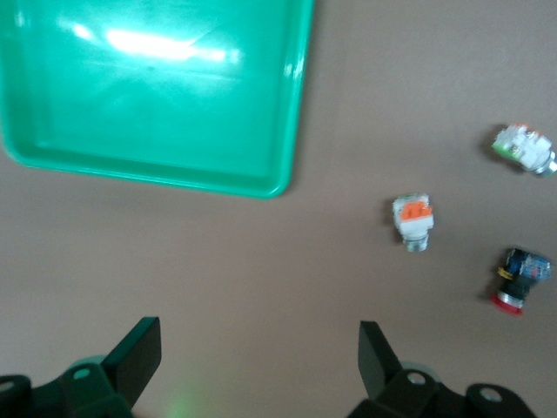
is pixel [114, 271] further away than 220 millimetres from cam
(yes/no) yes
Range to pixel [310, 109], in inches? Its depth is about 14.9 inches.
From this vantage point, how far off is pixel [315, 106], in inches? Roughly 14.8 inches.
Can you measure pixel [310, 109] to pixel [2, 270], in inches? Best guess: 18.9 inches.
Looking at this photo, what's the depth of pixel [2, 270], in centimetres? Close to 47.4 centimetres.
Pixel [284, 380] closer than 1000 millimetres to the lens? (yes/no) yes
